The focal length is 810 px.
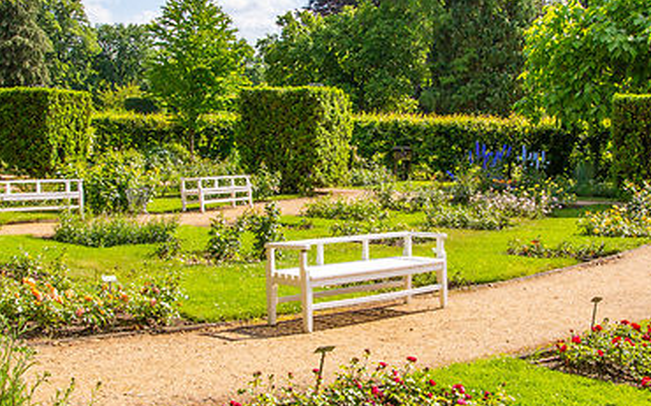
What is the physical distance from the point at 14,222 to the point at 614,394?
1211 cm

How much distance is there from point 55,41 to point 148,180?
4700 centimetres

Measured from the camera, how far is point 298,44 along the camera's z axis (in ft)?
120

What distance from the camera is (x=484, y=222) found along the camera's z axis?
45.2ft

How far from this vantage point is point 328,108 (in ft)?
64.6

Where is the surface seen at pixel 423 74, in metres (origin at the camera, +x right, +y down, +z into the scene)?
(4.38, -5.73, 35.74)

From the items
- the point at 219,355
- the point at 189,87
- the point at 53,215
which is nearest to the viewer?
the point at 219,355

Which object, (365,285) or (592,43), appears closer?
(365,285)

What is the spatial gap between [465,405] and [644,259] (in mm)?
7376

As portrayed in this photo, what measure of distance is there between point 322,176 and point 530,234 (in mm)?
7995

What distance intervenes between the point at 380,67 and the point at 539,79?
1620cm

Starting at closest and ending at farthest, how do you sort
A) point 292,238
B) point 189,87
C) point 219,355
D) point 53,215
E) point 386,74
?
point 219,355 → point 292,238 → point 53,215 → point 189,87 → point 386,74

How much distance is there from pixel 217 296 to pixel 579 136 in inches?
615

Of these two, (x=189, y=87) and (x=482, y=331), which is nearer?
(x=482, y=331)

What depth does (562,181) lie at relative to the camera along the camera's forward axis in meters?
18.2

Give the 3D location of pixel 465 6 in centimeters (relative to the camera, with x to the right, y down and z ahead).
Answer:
(656, -922, 3732)

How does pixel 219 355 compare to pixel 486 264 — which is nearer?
pixel 219 355

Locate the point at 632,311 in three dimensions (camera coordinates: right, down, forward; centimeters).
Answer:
(305, 108, 792)

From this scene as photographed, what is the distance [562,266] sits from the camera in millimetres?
10445

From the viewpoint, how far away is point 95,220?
12.3 metres

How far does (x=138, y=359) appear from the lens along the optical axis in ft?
21.2

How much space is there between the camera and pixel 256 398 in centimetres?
496

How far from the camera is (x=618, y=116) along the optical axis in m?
16.7
